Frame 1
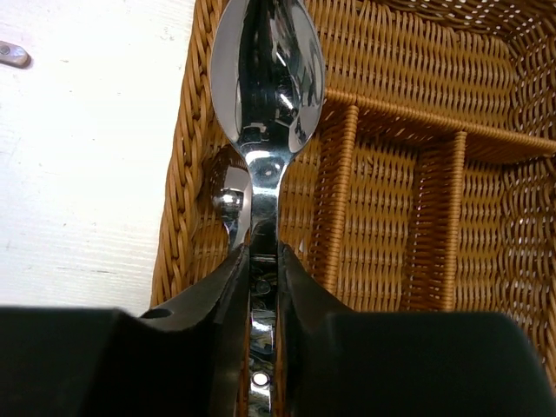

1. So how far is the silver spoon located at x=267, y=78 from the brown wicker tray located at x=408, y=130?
15.6 cm
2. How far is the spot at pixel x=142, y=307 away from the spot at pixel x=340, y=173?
16.7 cm
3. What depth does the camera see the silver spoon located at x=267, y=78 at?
13.1 cm
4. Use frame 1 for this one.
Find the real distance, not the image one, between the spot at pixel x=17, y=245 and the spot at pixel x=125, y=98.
12.4 cm
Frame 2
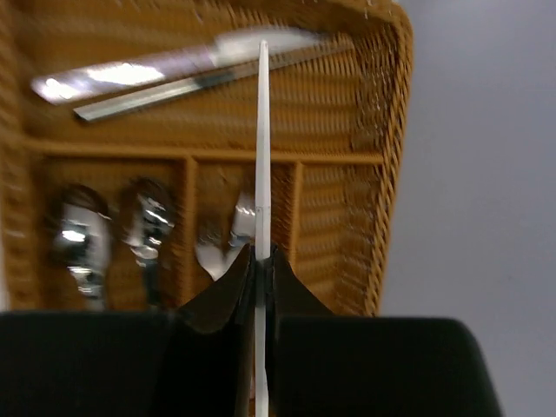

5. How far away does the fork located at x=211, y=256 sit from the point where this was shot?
29.8 cm
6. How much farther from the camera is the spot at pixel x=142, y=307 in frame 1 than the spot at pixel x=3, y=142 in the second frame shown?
6.6 cm
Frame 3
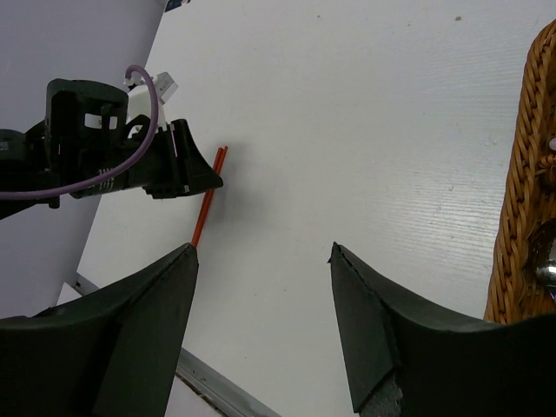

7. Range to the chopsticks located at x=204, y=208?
54.7 cm
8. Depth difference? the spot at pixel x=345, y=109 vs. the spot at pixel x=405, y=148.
6.1 cm
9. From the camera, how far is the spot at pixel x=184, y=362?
49.2 cm
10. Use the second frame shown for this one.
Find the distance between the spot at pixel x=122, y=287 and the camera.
27.3 cm
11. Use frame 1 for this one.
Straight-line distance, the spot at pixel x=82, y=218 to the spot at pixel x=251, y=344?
17.2 cm
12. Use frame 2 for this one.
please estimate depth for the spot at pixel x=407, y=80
29.2 cm
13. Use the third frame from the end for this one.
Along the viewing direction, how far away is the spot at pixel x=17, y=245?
22.5 cm
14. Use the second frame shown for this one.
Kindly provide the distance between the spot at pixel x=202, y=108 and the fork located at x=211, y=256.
12.5 cm
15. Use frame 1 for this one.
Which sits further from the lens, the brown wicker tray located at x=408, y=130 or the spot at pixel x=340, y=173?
The brown wicker tray located at x=408, y=130
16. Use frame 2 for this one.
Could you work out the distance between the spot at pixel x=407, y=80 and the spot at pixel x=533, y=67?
10.1 cm
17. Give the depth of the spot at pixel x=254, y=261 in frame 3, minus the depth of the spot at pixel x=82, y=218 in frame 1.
22.5 cm
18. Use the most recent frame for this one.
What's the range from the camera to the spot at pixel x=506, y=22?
33.9 cm
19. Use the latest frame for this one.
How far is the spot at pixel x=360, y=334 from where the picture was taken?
9.9 cm
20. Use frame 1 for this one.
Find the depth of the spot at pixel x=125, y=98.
24.3 cm
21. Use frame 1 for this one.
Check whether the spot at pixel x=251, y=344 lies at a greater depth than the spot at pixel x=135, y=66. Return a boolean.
False
